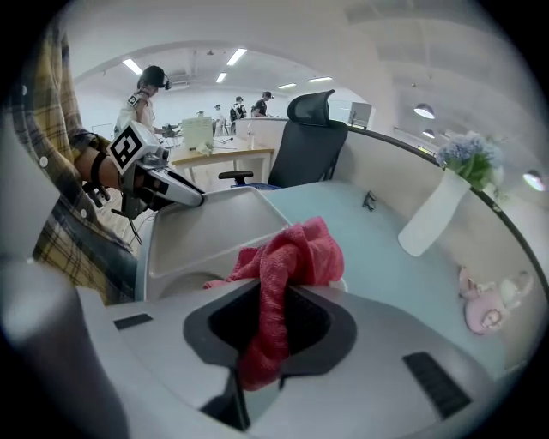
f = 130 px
Prompt: Compare the depth of the spot at (289, 147) and the spot at (193, 130); which is closer to the camera? Reply in plain English.
Response: The nearer one is the spot at (289, 147).

Prompt: Could you estimate how much farther the spot at (229, 153) is from the camera than the spot at (260, 316)? Reply in plain English.
Response: 795 millimeters, approximately.

Prompt: Kindly provide the distance between the spot at (289, 147) and the spot at (354, 129). Reply in plain English.
Response: Somewhere around 376 millimeters.

